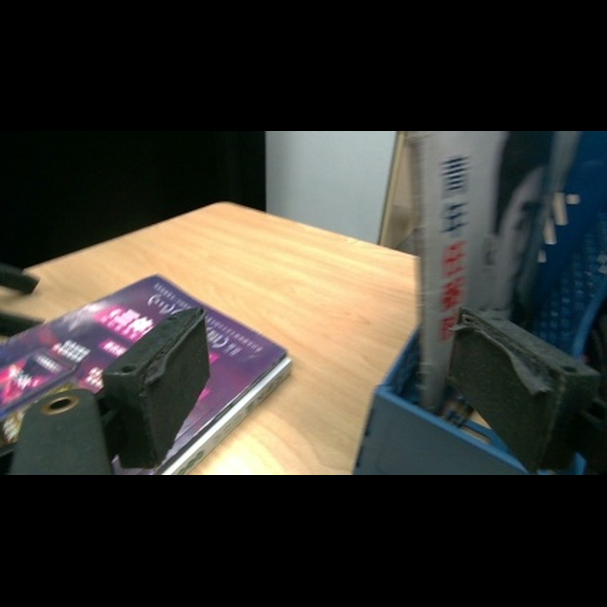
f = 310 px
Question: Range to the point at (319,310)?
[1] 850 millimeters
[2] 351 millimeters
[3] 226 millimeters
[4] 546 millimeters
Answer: 2

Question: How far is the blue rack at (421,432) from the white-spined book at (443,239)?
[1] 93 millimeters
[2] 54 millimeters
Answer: 1

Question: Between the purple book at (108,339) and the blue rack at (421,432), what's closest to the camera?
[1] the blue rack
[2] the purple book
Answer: 1

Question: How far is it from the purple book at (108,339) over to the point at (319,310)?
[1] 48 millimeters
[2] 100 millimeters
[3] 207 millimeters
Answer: 3

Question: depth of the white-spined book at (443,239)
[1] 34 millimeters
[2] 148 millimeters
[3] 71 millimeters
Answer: 2

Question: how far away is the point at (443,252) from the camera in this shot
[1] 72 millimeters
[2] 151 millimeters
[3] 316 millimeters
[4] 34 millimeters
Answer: 2

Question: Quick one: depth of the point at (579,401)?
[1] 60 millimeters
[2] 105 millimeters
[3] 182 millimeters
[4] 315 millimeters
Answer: 1

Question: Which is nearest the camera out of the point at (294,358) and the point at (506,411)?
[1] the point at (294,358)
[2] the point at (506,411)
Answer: 2

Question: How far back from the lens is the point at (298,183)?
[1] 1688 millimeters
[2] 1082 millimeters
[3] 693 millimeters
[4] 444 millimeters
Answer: 1

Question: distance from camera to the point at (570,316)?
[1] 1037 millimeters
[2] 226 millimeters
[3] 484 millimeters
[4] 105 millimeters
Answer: 2

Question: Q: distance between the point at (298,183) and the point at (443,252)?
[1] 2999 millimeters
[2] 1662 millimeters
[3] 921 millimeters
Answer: 2

